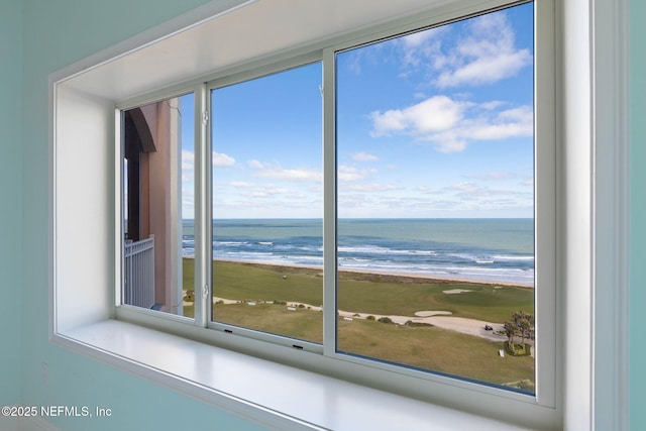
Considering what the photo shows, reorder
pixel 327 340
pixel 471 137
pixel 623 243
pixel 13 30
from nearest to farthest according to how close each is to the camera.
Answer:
1. pixel 623 243
2. pixel 471 137
3. pixel 327 340
4. pixel 13 30

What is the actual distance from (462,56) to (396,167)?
1.47 ft

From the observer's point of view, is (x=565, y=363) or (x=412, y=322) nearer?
(x=565, y=363)

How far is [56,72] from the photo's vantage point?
6.75 feet

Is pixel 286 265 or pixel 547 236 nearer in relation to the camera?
pixel 547 236

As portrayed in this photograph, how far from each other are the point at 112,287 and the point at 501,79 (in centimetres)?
243

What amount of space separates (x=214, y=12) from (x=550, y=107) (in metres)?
1.17

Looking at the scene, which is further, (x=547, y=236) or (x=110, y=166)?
(x=110, y=166)

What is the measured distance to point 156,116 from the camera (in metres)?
2.31

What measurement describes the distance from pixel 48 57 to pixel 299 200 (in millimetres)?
1738

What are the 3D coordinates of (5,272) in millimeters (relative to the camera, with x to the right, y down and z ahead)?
(-1926, 343, 2264)

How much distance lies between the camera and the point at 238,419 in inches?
52.5

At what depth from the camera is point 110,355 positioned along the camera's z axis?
1.79m

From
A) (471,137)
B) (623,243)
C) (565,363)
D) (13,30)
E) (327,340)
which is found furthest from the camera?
(13,30)

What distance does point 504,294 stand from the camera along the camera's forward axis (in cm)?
122

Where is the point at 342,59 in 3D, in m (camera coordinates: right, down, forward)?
(0.08, -0.64, 1.53)

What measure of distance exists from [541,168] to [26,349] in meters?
2.92

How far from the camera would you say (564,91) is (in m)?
1.01

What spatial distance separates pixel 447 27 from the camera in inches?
52.1

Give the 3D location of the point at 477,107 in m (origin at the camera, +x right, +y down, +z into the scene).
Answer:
(0.53, -0.37, 1.27)

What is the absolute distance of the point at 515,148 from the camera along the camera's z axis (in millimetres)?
1201

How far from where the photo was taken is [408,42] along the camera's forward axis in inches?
55.7

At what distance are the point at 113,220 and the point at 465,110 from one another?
2173 millimetres
